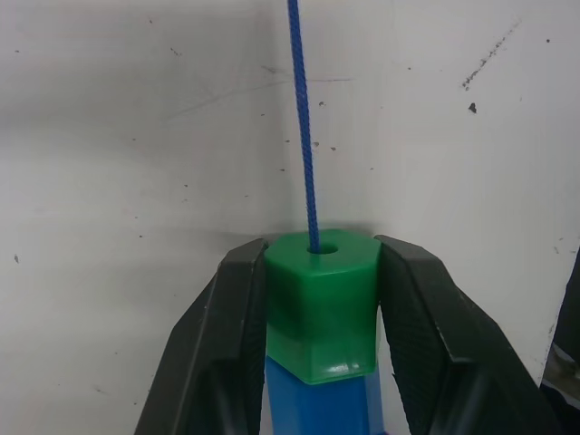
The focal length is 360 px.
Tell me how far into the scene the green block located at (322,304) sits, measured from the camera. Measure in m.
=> 0.081 meters.
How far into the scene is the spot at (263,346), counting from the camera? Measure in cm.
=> 8.0 centimeters.
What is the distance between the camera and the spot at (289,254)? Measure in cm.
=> 8.9 centimeters.
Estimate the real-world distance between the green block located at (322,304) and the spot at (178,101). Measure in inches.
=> 2.5 inches.
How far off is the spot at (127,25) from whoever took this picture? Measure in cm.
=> 8.9 centimeters.
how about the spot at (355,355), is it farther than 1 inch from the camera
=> Yes.
